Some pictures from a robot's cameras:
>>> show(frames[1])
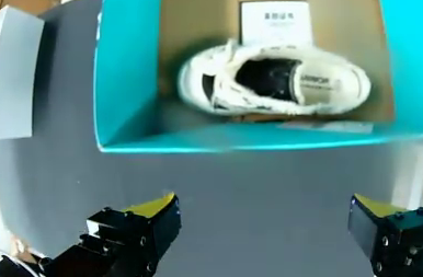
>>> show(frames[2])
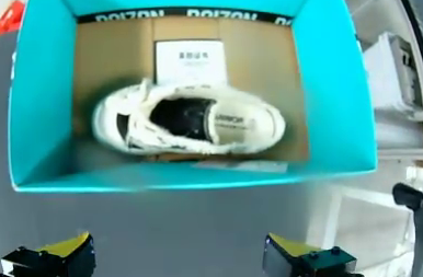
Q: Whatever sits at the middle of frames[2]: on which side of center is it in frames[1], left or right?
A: Right.
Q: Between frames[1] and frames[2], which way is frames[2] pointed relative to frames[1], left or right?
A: Right.
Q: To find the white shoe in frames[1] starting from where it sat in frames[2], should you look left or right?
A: Right.
